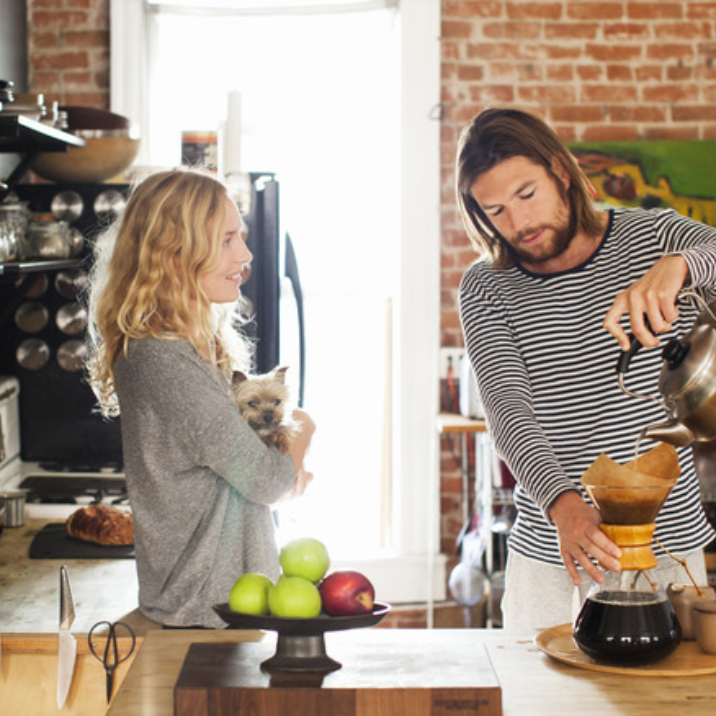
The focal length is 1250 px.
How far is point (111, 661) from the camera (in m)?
2.039
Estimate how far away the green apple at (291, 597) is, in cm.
149.5
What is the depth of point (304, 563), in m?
1.534
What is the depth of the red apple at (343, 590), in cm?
149.6
